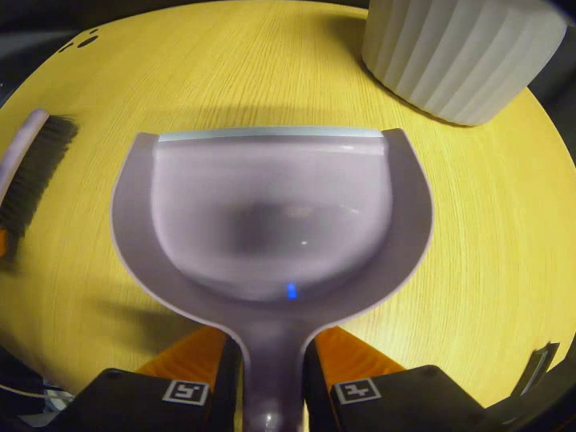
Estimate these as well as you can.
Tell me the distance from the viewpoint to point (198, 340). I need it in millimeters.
104mm
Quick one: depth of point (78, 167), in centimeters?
19.0cm
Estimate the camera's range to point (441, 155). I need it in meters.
0.216m
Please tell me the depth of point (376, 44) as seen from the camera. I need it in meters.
0.194m
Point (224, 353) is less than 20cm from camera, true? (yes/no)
yes
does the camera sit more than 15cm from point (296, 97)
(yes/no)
yes
